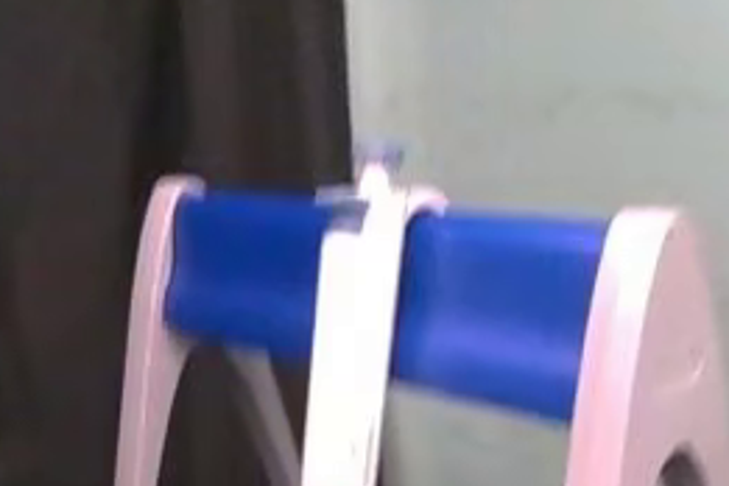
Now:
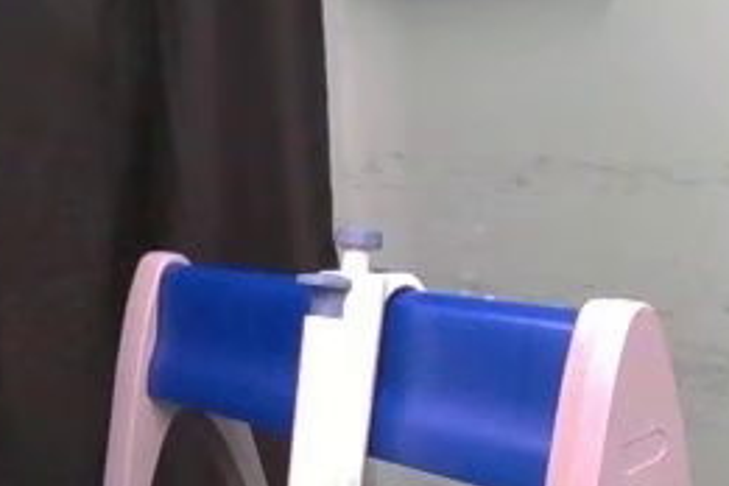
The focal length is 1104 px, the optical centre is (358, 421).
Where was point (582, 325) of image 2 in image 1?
[613, 236]
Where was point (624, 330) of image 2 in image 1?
[658, 242]
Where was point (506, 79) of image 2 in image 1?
[532, 5]
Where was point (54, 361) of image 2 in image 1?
[71, 303]
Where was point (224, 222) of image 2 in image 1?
[242, 162]
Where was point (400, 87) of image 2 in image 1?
[422, 17]
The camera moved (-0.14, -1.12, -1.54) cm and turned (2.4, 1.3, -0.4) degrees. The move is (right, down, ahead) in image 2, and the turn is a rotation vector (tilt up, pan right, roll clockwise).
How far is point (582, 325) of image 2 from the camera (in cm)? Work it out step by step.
Same point in image 1: (613, 236)
Lens distortion: small
Corrected for the turn = (613, 236) rotated by (-2.4, -1.3, 0.4) degrees = (586, 286)
Parallax in y = 286 - 325 = -39 px
Pixels from centre = 286 - 421 = -135 px
Depth = (focal length * move down - pixels from centre * move ahead) / parallax = (1104 * (-1.12) - (-135) * (-1.54)) / (-39) = (-1236.48 - 207.9) / (-39) = -1444.38 / (-39) = 37.0 cm
